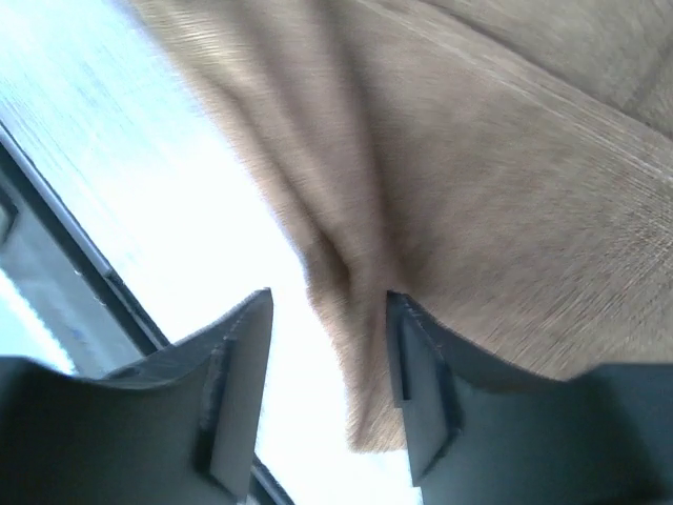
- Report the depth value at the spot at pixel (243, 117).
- Maybe 0.163m.
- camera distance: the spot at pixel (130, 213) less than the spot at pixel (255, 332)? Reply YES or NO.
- NO
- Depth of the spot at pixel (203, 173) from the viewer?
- About 0.195m.
